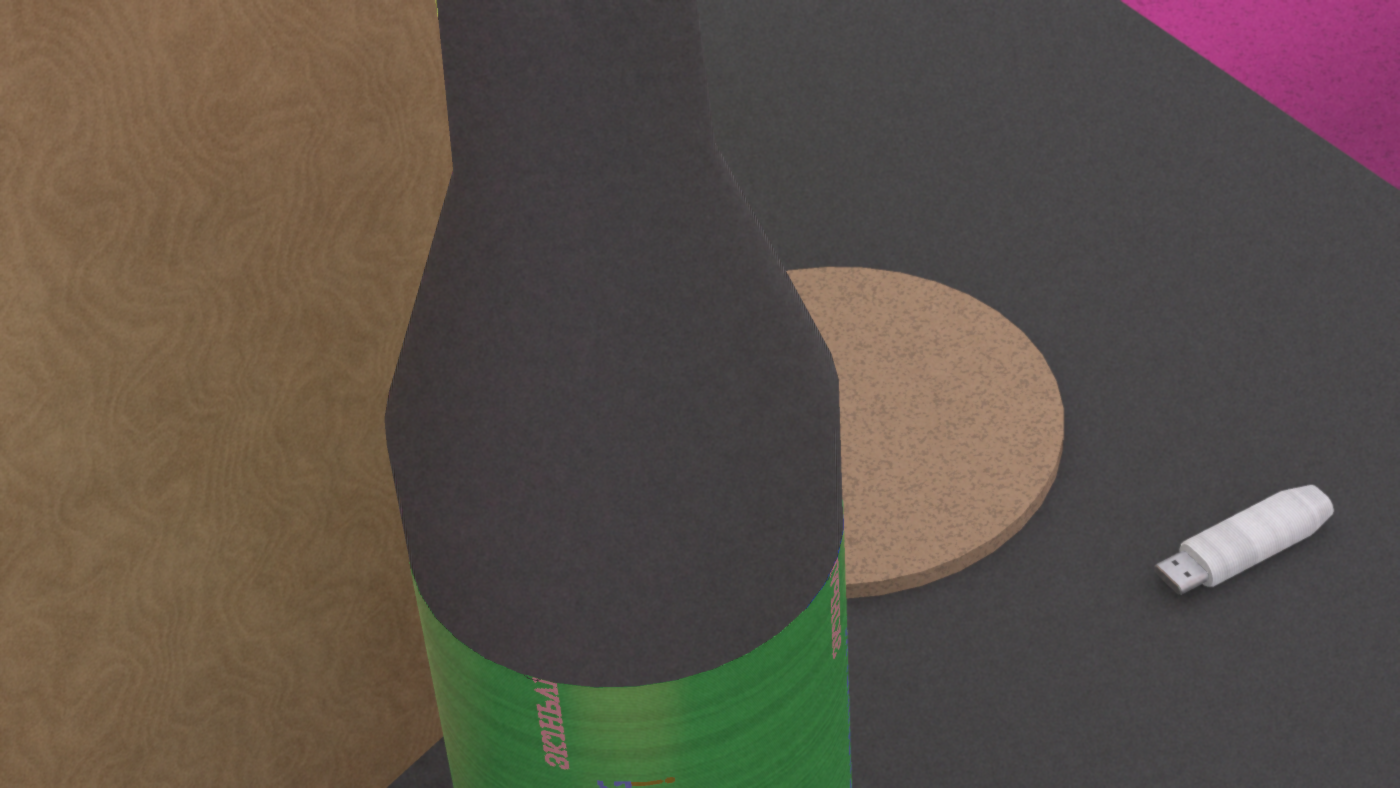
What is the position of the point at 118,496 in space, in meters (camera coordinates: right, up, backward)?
(-0.086, -0.015, -0.378)

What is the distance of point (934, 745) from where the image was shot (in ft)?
1.53

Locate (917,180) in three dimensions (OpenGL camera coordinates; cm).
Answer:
(5.0, 4.9, -58.9)

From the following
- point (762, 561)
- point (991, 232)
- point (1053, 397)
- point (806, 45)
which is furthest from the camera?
point (806, 45)

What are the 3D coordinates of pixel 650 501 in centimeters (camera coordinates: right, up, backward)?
(-0.6, -1.3, -31.3)

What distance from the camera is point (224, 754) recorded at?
1.395 feet

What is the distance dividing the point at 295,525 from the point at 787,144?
221mm

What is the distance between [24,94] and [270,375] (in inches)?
2.95

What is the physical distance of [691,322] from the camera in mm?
307

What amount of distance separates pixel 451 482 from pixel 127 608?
93 millimetres

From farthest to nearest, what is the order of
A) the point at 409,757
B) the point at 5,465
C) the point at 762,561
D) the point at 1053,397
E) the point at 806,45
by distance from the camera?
the point at 806,45, the point at 1053,397, the point at 409,757, the point at 5,465, the point at 762,561

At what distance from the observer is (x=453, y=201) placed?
1.016 feet

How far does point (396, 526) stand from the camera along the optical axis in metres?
0.44

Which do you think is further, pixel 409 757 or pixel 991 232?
pixel 991 232

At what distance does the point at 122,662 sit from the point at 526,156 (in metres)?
0.14

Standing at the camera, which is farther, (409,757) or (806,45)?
(806,45)

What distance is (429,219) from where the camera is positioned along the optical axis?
410 millimetres

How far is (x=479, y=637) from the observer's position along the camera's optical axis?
33.4cm

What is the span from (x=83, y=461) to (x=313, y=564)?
6.2 cm

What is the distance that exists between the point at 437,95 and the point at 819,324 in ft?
0.55

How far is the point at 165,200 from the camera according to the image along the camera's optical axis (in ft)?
1.18

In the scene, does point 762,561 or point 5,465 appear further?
point 5,465

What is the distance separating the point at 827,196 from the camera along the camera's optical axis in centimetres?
58.7
